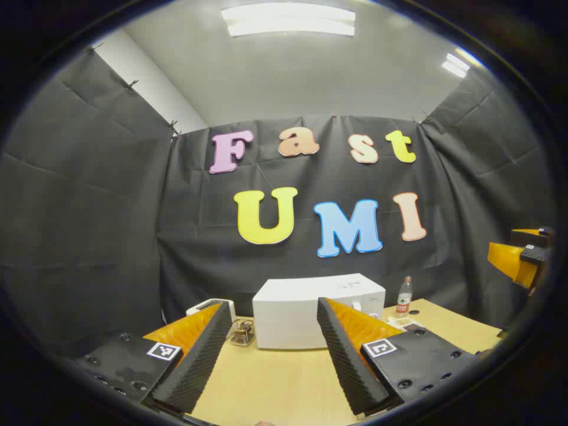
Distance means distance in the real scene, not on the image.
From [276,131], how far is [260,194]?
0.57 m

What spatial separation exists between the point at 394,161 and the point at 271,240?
1.00m

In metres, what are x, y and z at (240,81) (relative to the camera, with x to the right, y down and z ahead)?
(-0.522, -1.976, 1.870)

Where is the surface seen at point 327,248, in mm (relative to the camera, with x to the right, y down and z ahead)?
(229, 207, 956)

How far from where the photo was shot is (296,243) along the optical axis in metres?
0.97

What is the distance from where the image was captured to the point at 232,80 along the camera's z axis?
1830 millimetres

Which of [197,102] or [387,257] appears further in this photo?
[197,102]

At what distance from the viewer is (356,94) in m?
1.97

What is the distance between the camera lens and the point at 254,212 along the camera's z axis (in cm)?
102.3

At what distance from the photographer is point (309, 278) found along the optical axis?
80.8 cm

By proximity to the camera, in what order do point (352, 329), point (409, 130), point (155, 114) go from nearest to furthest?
point (352, 329) → point (155, 114) → point (409, 130)

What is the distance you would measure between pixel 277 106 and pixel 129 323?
312.8 cm

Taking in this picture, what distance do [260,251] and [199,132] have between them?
113.9 centimetres

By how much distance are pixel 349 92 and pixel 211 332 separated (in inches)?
112.14

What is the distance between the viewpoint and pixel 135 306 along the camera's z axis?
2.093 feet

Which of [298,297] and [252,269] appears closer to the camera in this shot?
[298,297]

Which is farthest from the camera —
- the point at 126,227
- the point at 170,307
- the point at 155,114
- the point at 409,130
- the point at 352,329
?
the point at 409,130

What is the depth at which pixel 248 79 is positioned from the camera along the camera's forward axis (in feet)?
6.09

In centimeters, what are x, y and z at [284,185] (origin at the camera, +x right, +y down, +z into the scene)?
(0.3, -18.0, 107.8)

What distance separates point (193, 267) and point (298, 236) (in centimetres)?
61.1

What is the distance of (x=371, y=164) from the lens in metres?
1.09

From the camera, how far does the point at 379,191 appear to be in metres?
1.03

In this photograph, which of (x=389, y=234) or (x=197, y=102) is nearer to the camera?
(x=389, y=234)
